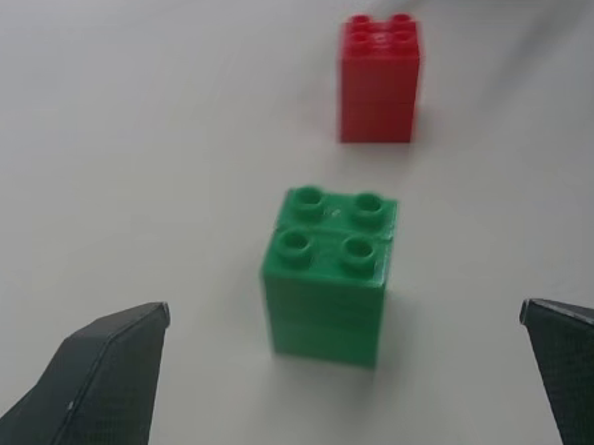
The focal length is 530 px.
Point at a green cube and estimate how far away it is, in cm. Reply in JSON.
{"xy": [330, 272], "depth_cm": 13.0}
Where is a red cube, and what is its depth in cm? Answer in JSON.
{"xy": [380, 76], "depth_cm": 19.8}
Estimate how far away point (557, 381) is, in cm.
8.9
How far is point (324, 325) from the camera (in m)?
0.141
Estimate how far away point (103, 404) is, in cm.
6.9
